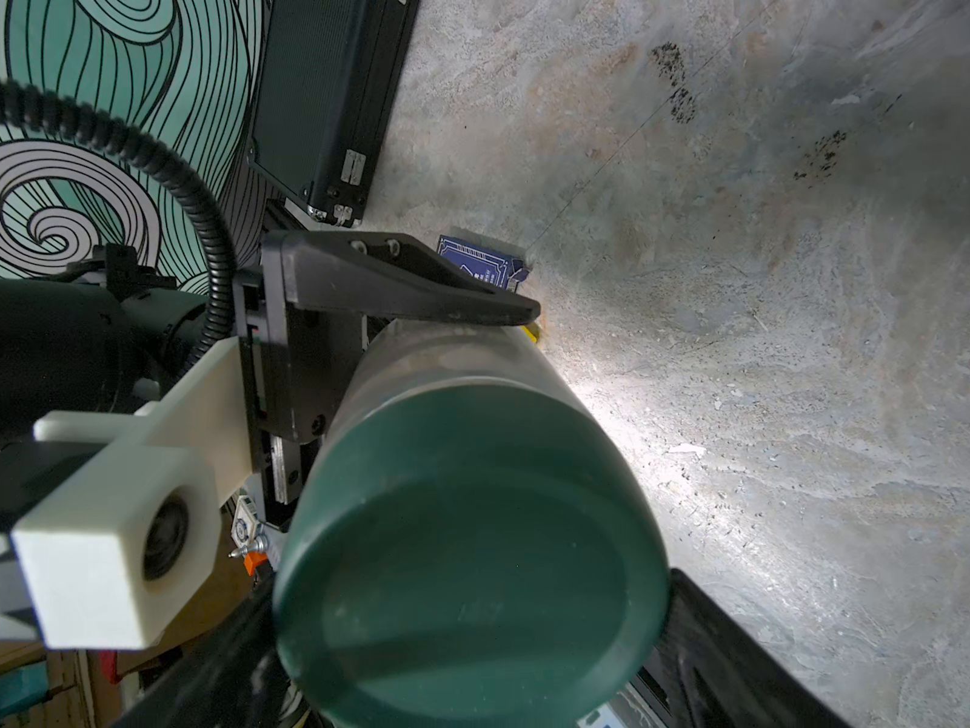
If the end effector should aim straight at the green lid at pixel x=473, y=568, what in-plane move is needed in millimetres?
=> 1 right, 24 up
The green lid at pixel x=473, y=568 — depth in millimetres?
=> 74
